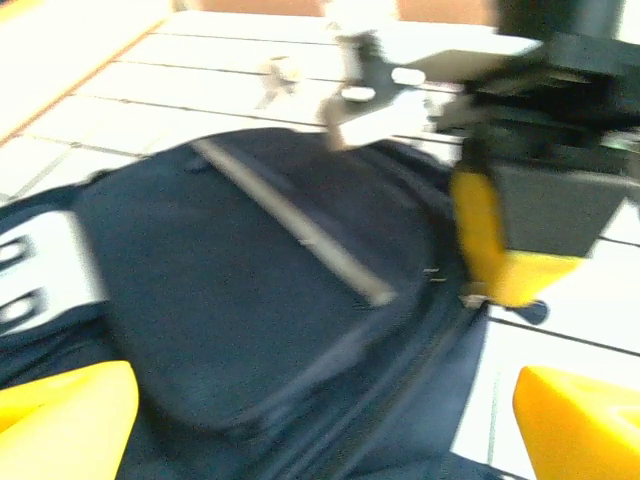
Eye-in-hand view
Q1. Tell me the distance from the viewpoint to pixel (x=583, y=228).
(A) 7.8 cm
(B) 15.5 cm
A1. (B) 15.5 cm

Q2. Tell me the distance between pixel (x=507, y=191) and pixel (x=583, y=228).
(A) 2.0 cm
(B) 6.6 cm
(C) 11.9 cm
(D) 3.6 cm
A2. (D) 3.6 cm

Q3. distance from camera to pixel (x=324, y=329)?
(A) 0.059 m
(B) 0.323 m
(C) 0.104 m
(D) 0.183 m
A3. (D) 0.183 m

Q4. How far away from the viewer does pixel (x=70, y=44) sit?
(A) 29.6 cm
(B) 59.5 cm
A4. (B) 59.5 cm

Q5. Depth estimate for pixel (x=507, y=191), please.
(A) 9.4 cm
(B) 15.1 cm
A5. (B) 15.1 cm

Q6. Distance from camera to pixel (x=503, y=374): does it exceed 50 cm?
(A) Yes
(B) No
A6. (B) No

